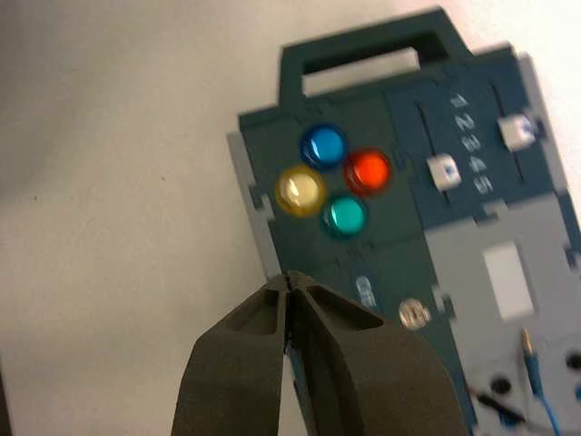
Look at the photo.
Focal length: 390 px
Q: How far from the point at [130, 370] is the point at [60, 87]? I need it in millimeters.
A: ~254 mm
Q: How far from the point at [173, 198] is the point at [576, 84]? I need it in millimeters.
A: ~387 mm
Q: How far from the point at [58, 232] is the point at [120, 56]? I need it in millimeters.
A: ~163 mm
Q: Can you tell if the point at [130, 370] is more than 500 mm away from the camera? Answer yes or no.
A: no
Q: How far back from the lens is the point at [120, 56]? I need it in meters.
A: ~0.329 m
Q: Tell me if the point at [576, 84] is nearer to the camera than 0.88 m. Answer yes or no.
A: yes
